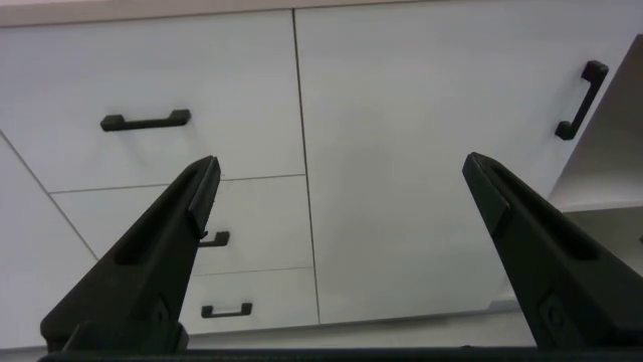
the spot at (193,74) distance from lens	36.8cm.
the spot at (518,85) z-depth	40.5cm.
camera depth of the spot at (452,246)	58.8cm.
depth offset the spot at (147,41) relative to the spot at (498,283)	-33.1cm.
